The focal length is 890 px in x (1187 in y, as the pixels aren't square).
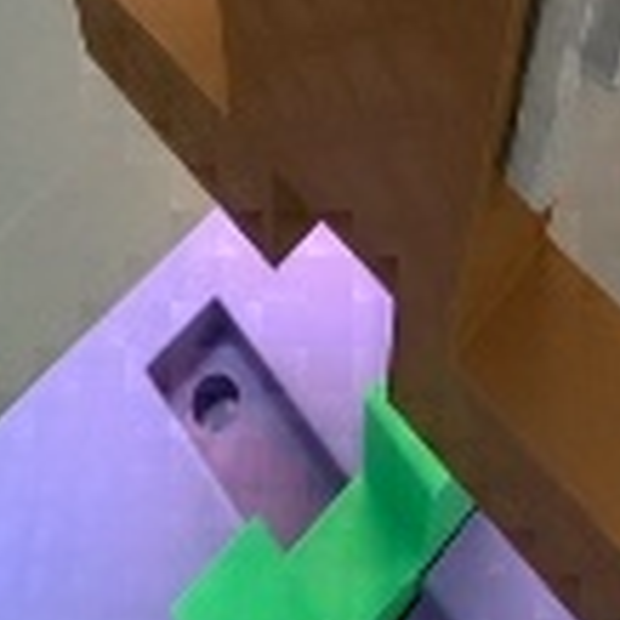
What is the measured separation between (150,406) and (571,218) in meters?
0.203

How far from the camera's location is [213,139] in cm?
21.4

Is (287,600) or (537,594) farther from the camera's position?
(537,594)

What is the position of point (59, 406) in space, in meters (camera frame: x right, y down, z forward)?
(-0.089, 0.025, 0.325)

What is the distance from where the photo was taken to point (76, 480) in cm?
31.6

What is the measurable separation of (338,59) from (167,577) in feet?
0.612

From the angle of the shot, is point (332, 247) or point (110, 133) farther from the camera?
point (110, 133)

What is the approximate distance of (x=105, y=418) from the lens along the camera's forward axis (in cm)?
32.4

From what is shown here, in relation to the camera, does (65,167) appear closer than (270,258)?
No

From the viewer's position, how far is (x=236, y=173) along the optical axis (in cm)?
21.3

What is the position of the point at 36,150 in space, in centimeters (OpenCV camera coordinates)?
(-13.3, -5.8, 43.3)

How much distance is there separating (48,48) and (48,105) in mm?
28

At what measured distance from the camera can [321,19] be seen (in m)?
0.152

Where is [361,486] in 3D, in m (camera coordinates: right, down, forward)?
(0.017, 0.043, 0.301)

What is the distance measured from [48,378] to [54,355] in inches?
2.63

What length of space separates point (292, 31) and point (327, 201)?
0.106ft

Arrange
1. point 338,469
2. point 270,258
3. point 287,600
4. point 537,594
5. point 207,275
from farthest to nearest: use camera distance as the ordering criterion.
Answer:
point 207,275, point 338,469, point 537,594, point 287,600, point 270,258

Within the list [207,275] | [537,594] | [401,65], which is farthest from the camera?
[207,275]

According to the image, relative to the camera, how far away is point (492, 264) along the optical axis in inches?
6.55

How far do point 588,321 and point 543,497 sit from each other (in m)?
0.029

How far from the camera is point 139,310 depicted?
0.338 m

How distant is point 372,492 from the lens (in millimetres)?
300

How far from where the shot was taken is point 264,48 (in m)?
0.173
